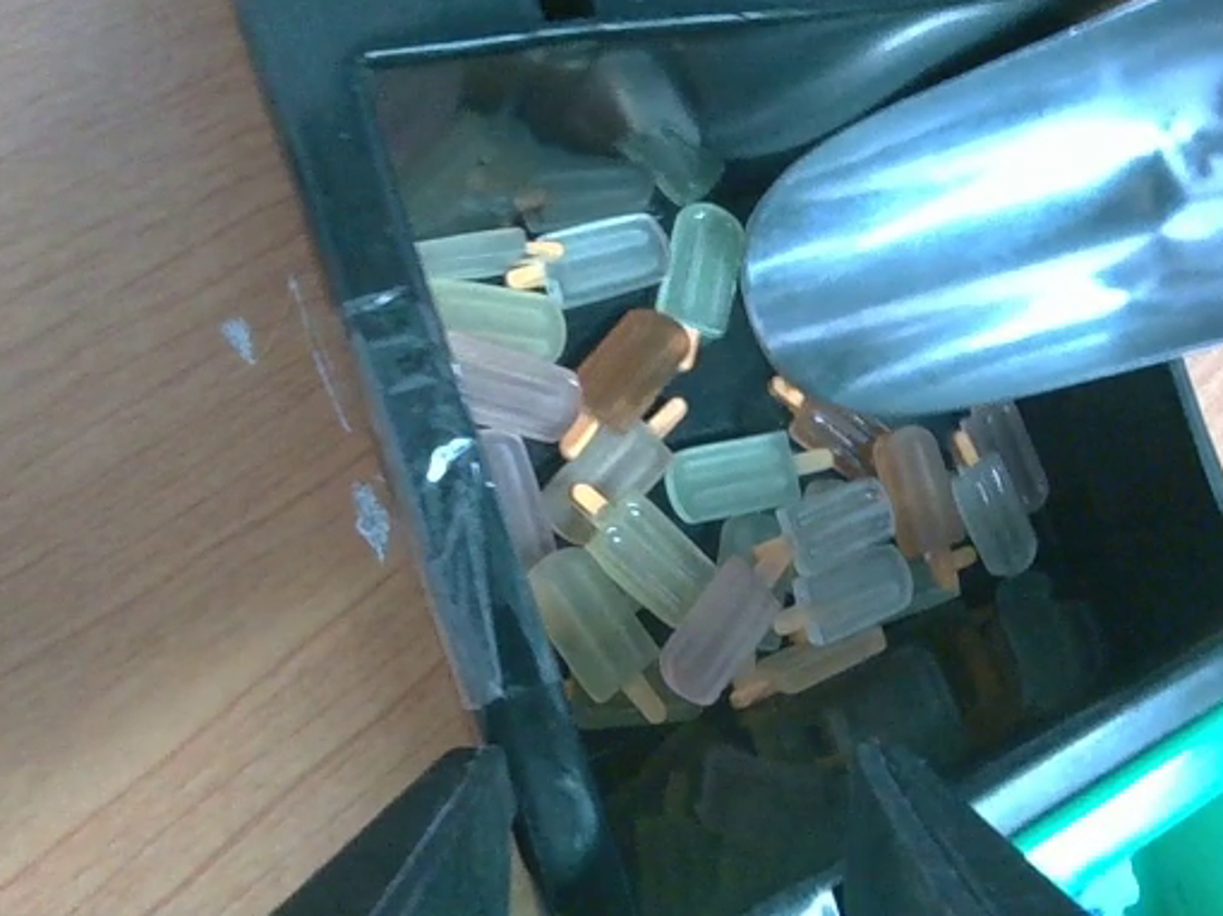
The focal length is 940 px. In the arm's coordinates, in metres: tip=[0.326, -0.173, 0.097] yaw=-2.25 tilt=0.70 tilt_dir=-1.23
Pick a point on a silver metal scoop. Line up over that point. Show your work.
Silver metal scoop: pixel (1181, 173)
Spot straight below the gripper: (494, 718)
Gap right in the image ≈ 0.103 m
Gap up in the image ≈ 0.096 m
Image right, in the arm's axes = (cos(yaw), sin(yaw)) = (cos(-2.25), sin(-2.25)) = (-0.628, -0.778)
Image up, in the arm's axes = (-sin(yaw), cos(yaw)) = (0.778, -0.628)
Move = gap right * image right + gap up * image up = 0.103 * (-0.628, -0.778) + 0.096 * (0.778, -0.628) = (0.010, -0.140) m
Target = tip + move = (0.326, -0.173) + (0.010, -0.140) = (0.336, -0.313) m
Distance to move = sqrt(0.010^2 + (-0.140)^2) = 0.140 m
Lined up before the move (within 0.02 m)? 0.140 >= 0.02, so no
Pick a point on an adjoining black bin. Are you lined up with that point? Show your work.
Adjoining black bin: pixel (1188, 595)
Spot straight below the gripper: (494, 718)
Gap right in the image ≈ 0.110 m
Gap up in the image ≈ 0.022 m
Image right, in the arm's axes = (cos(yaw), sin(yaw)) = (cos(-2.25), sin(-2.25)) = (-0.628, -0.778)
Image up, in the arm's axes = (-sin(yaw), cos(yaw)) = (0.778, -0.628)
Move = gap right * image right + gap up * image up = 0.110 * (-0.628, -0.778) + 0.022 * (0.778, -0.628) = (-0.052, -0.099) m
Target = tip + move = (0.326, -0.173) + (-0.052, -0.099) = (0.274, -0.272) m
Distance to move = sqrt((-0.052)^2 + (-0.099)^2) = 0.112 m
Lined up (within 0.02 m)? 0.112 >= 0.02, so no
